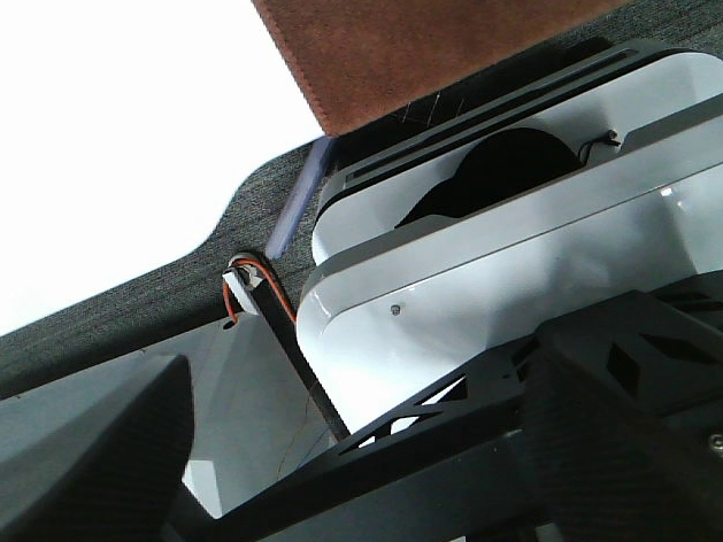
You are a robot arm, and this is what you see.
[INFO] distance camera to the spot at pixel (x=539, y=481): 11.6 cm
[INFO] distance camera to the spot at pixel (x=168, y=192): 24.8 cm
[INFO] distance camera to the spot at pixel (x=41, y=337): 113.8 cm
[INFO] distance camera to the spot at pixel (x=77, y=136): 23.7 cm
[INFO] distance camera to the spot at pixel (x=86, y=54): 22.1 cm
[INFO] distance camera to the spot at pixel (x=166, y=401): 10.5 cm
